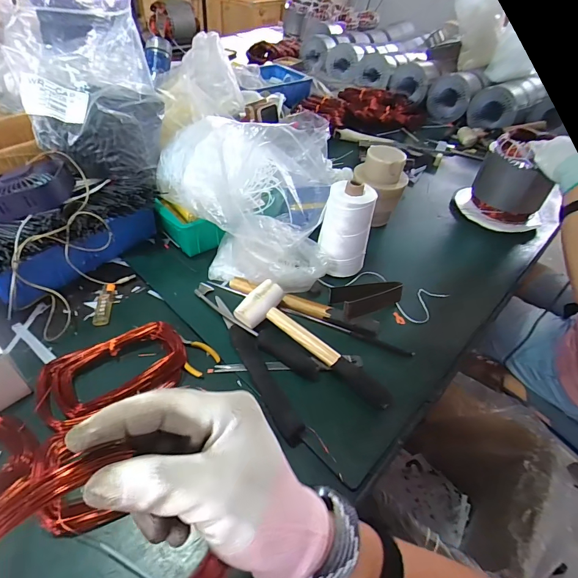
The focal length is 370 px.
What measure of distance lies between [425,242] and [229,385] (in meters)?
0.690

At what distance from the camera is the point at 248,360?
0.533 metres

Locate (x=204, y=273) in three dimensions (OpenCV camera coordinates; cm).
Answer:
(-15.1, -2.8, 65.7)

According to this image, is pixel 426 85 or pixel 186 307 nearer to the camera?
pixel 186 307

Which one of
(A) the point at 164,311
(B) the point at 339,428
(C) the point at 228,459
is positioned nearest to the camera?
(C) the point at 228,459

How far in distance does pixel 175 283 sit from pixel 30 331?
0.733ft

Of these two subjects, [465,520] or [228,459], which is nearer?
[228,459]

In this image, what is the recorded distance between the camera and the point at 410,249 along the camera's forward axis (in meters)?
0.996

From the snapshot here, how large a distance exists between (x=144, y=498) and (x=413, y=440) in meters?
1.113

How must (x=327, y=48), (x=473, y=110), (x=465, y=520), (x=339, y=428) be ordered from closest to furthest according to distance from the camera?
(x=339, y=428), (x=465, y=520), (x=473, y=110), (x=327, y=48)

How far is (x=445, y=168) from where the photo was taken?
4.067 ft

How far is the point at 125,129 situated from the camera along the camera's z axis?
25.16 inches

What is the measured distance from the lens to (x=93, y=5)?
58.3 centimetres

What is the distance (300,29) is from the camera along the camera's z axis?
213.2 centimetres

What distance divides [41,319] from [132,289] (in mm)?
141

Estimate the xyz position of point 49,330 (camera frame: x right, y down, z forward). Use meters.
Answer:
(-0.366, 0.063, 0.563)

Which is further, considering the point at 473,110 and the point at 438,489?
the point at 473,110

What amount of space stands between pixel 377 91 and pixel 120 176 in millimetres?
1039

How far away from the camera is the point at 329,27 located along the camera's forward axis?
194.3cm

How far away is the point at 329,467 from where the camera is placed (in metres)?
0.444

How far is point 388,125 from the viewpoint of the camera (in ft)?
4.184

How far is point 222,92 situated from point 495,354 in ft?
3.183

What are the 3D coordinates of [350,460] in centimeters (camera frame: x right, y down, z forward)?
(7.6, 21.1, 45.3)
